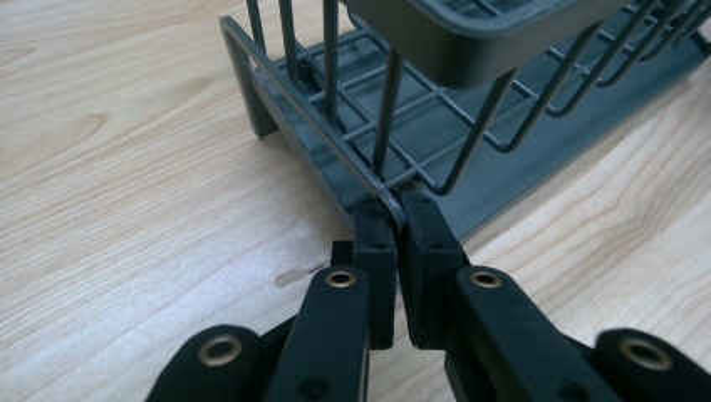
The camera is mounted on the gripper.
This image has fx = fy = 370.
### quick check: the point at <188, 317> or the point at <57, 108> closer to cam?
point at <188, 317>

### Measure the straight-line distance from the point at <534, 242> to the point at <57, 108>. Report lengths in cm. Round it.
22

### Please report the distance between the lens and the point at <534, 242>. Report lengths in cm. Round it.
15

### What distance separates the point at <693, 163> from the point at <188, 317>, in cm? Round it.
24

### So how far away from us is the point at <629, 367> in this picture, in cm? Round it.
5

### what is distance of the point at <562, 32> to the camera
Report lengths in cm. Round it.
6

